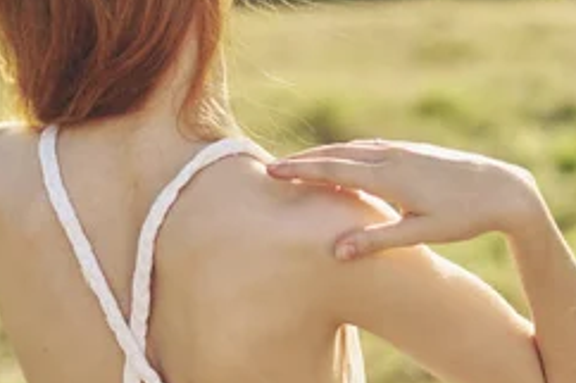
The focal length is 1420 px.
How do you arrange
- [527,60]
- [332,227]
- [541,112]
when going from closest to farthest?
[332,227]
[541,112]
[527,60]

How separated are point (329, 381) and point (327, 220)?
23 centimetres

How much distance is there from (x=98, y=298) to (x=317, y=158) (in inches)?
12.5

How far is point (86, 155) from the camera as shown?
1.56m

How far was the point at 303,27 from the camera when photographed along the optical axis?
61.1ft

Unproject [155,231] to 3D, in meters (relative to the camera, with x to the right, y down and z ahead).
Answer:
(-0.14, 0.04, 1.49)

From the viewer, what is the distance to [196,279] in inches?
58.3

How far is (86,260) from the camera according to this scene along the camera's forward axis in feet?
5.01

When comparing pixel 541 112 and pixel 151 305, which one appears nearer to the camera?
pixel 151 305

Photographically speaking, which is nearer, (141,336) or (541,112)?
(141,336)

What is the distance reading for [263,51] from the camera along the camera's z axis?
15.5 metres

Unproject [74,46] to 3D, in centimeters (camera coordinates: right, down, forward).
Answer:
(-23, -15, 151)

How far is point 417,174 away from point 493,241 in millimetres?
6172

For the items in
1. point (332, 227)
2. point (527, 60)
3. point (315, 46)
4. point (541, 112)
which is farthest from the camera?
point (315, 46)

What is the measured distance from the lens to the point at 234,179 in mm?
1479

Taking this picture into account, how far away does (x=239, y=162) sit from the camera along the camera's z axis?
149cm

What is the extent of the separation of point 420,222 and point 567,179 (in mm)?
7584

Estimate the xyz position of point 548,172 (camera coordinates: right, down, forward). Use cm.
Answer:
(164, -12, 889)

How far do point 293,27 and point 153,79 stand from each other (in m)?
17.1

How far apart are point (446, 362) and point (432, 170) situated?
248 mm

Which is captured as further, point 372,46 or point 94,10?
point 372,46

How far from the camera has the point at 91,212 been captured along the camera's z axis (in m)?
1.54

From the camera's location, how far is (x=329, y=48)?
15.9 meters
